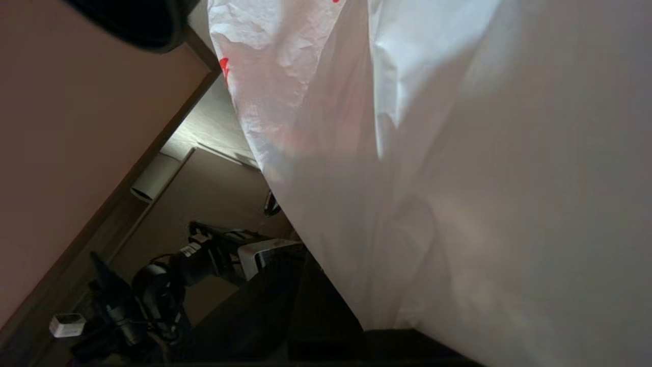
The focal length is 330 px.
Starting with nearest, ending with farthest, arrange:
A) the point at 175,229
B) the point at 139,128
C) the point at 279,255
1. the point at 279,255
2. the point at 139,128
3. the point at 175,229

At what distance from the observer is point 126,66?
29.68 inches

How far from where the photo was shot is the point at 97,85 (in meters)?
0.718

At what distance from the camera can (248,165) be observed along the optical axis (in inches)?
60.08

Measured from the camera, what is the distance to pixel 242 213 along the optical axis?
139.7 cm

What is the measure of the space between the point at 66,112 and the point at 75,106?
0.021 m

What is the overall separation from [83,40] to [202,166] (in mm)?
896

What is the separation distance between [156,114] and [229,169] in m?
0.712

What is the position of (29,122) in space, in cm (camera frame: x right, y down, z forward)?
(-58.1, -12.1, 64.2)

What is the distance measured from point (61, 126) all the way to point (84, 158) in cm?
7.8

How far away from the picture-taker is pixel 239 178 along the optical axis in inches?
58.70

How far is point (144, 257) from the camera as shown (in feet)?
4.470

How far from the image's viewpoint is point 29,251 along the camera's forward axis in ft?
2.167

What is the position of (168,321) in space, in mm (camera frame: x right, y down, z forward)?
(-335, 294, 699)

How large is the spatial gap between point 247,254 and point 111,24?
43.9 cm

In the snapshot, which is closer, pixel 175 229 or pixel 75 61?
pixel 75 61

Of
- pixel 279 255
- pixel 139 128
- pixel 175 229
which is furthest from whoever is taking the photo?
pixel 175 229

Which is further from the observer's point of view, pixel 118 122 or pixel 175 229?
pixel 175 229

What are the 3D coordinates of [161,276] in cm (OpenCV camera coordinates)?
(-35.6, 19.9, 70.9)

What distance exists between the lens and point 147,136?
0.812m

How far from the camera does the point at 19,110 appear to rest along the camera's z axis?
2.066 ft

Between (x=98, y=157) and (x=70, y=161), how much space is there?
0.169ft
